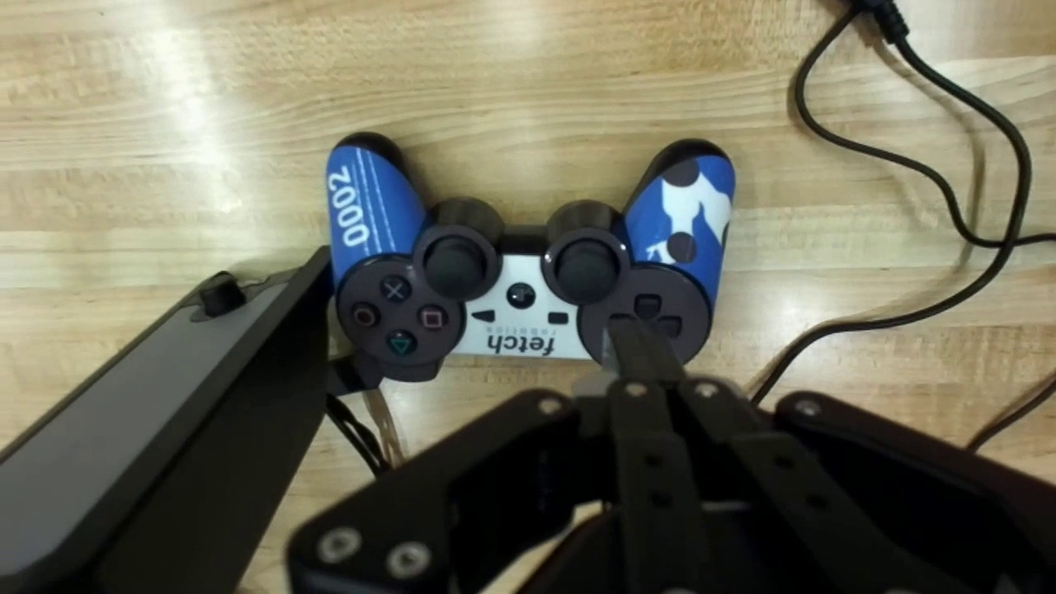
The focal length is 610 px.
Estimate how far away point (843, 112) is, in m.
0.23
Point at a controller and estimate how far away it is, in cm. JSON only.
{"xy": [456, 283], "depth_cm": 20.7}
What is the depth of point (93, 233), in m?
0.27
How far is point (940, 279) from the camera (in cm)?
24.9
